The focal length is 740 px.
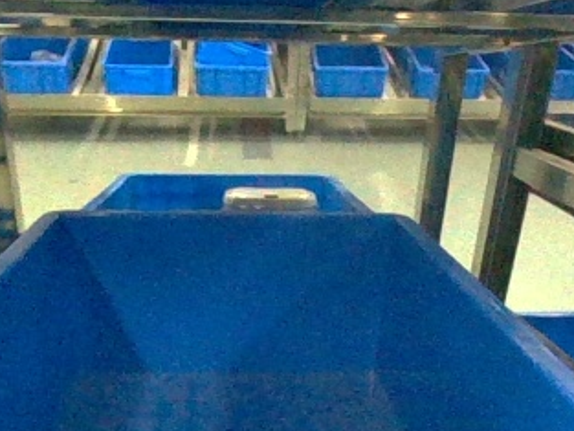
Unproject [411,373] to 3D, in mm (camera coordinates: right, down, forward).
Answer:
(110, 140, 638)

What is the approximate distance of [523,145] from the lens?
3.560 feet

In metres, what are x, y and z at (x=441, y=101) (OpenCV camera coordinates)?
(0.224, -0.163, 1.106)

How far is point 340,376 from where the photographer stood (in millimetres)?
747

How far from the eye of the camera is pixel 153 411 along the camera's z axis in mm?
664

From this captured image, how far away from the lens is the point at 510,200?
1.114 metres

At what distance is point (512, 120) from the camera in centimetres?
107.2

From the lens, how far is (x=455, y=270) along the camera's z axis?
0.567 metres

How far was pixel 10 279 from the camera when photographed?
522mm

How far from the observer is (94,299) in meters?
0.723

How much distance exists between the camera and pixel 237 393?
707 millimetres
